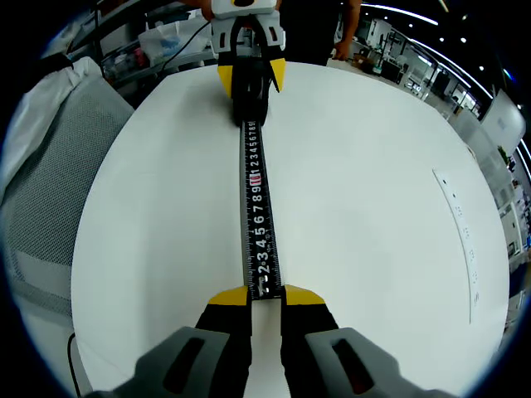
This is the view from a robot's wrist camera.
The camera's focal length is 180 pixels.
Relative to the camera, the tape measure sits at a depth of 11.7cm.
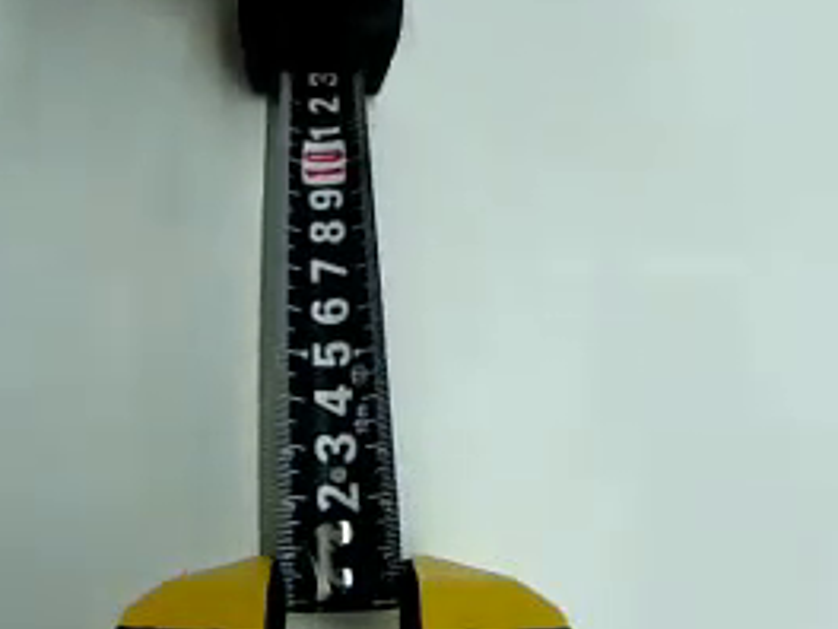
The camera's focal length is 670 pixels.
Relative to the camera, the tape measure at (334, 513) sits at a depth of 12.1cm.
